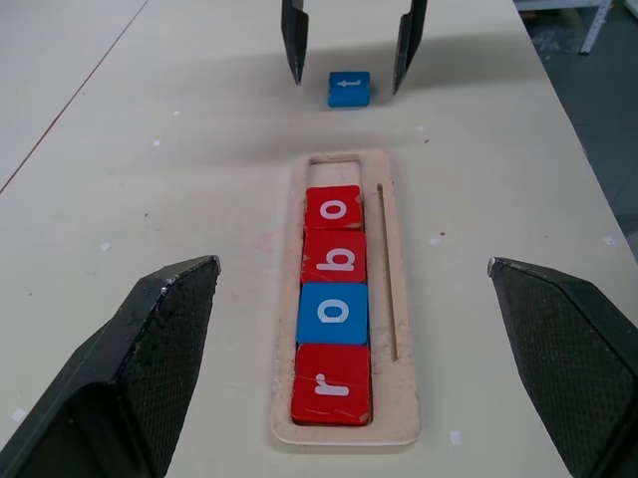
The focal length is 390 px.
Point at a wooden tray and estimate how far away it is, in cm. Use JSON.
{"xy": [388, 398], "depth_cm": 15.2}
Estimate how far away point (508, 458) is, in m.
0.138
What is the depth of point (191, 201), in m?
0.232
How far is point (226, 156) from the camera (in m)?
0.254
